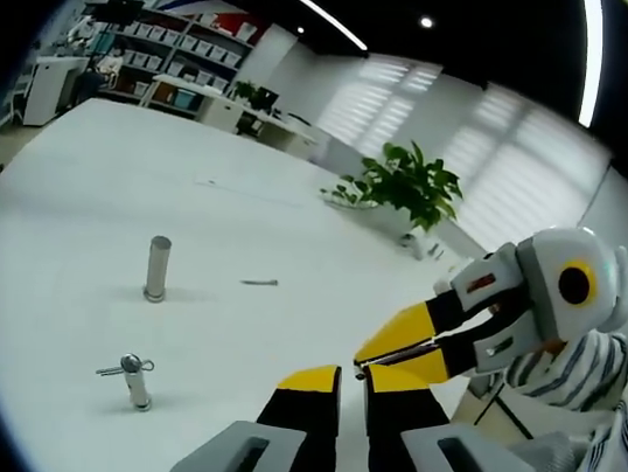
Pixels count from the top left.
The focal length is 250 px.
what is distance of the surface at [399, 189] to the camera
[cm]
83.9 centimetres

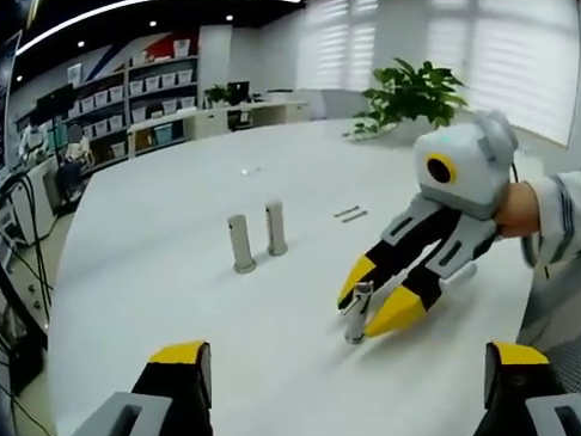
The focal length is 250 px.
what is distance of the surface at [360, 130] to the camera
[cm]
83.7 centimetres

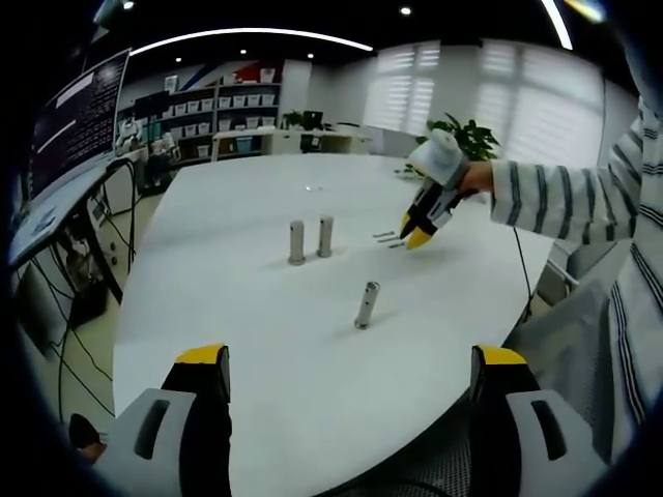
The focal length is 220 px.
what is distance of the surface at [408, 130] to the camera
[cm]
294.8 centimetres

